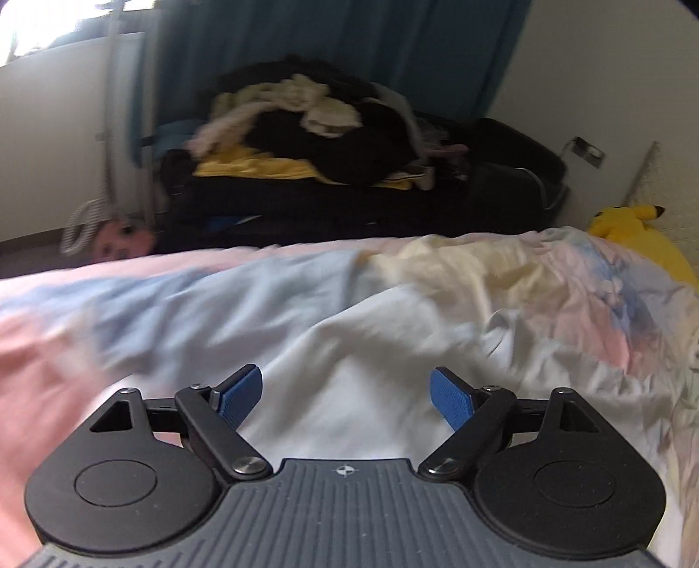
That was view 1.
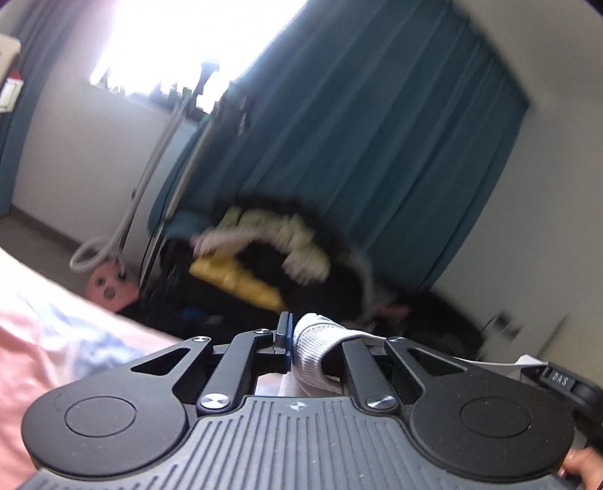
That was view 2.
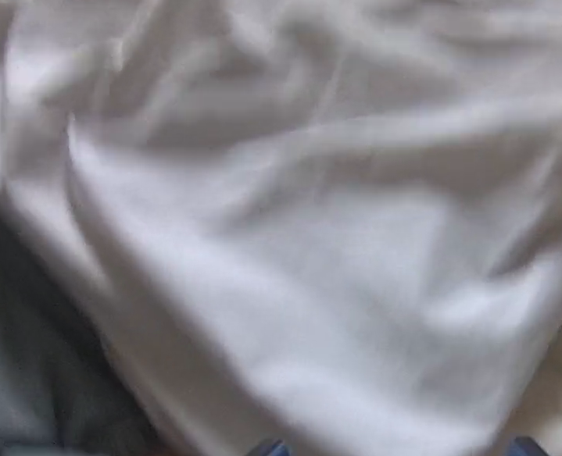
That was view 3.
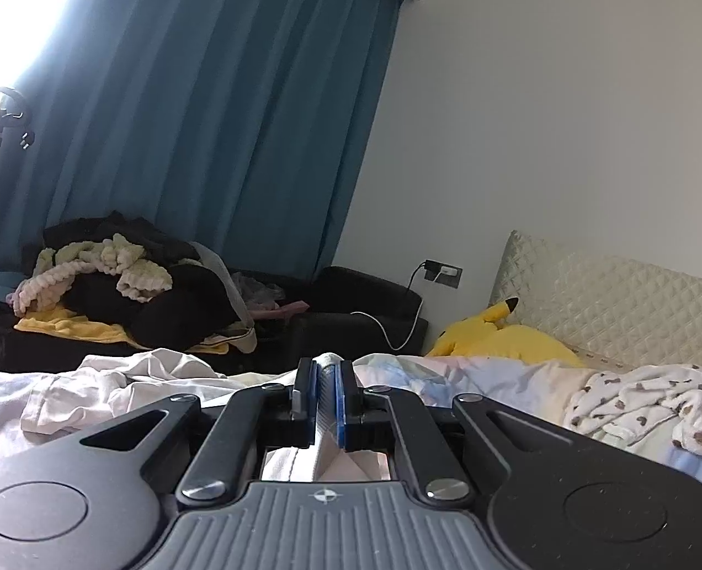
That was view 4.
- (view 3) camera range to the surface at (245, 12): 31.9 cm.
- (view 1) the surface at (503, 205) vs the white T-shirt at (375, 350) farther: The surface at (503, 205).
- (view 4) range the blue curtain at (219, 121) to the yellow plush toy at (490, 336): 128.3 cm.
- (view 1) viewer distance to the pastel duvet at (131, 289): 24.3 cm.
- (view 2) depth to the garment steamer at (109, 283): 93.8 cm.
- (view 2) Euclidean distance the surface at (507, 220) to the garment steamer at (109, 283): 215.8 cm.
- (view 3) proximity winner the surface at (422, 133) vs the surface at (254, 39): The surface at (422, 133).
